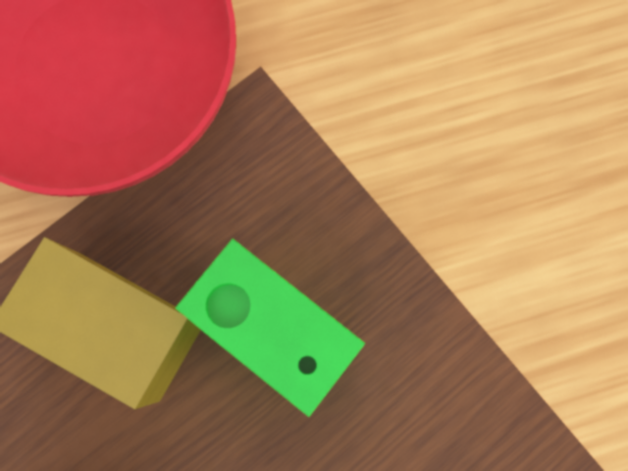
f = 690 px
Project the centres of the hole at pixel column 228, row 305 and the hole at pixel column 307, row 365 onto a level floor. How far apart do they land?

~4.1 cm

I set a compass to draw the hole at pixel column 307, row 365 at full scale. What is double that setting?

~0.8 cm

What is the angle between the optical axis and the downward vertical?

~10 deg

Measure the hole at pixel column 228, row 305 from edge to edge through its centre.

~1.9 cm

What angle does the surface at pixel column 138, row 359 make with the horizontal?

~0 deg

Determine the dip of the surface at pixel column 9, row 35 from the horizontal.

~24 deg

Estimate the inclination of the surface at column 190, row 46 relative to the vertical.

~65 deg

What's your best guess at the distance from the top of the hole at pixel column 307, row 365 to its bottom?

~1.5 cm

